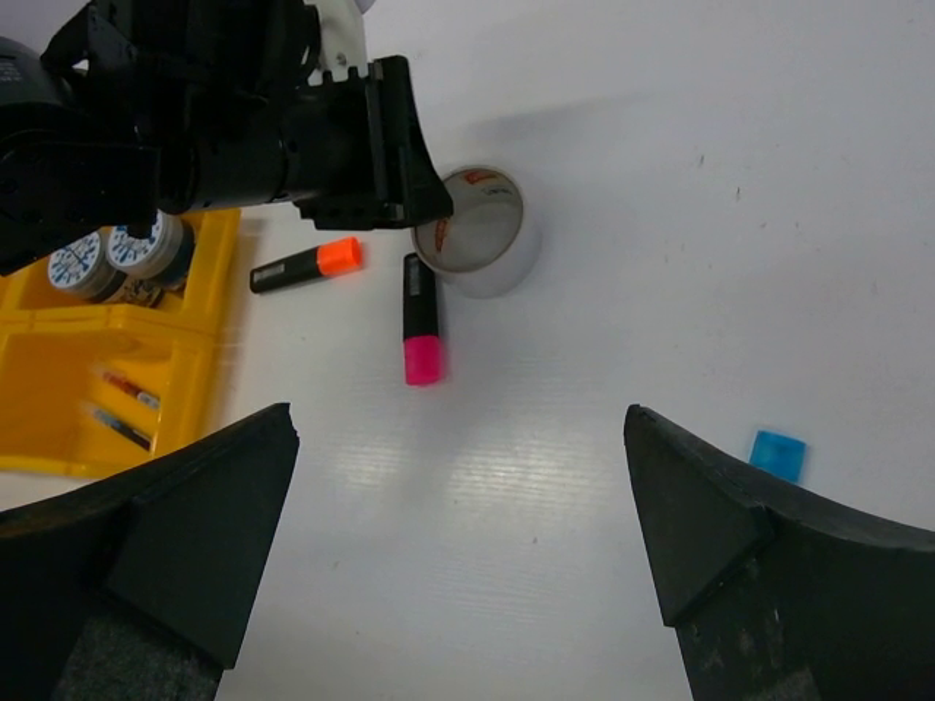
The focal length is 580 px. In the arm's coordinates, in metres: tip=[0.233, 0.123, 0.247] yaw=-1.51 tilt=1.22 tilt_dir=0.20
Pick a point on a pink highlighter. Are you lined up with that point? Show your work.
Pink highlighter: pixel (424, 351)
Spot straight below the gripper: (606, 488)
Error right in the image ≈ -0.119 m
Error up in the image ≈ 0.097 m
Image right, in the arm's axes = (cos(yaw), sin(yaw)) = (cos(-1.51), sin(-1.51)) = (0.061, -0.998)
Image up, in the arm's axes = (-sin(yaw), cos(yaw)) = (0.998, 0.061)
Move = error right × image right + error up × image up = -0.119 × (0.061, -0.998) + 0.097 × (0.998, 0.061) = (0.090, 0.125) m
New position = tip + move = (0.233, 0.123) + (0.090, 0.125) = (0.323, 0.248) m
Length of the move = √(0.090² + 0.125²) = 0.154 m
Lined up (within 0.02 m)? 0.154 ≥ 0.02, so no
